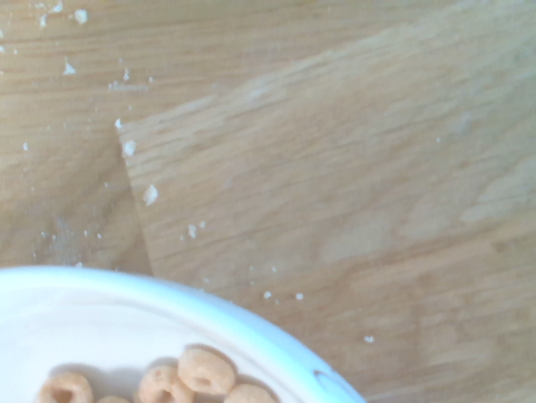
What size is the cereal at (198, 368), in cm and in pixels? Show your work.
Actual size ≈ 1.4 cm
Opposite edges: (179, 359), (232, 386)
Size in the image = √((232 − 179)² + (386 − 359)²) = 59 px
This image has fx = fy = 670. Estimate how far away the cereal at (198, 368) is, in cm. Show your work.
Depth = focal length × actual size / size in the image = 670 × 1.4 / 59 = 15.9 cm
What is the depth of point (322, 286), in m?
0.165
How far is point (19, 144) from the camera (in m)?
0.187
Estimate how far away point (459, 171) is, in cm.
15.8
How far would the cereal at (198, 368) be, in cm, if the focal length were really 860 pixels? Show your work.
Depth = focal length × actual size / size in the image = 860 × 1.4 / 59 = 20.4 cm
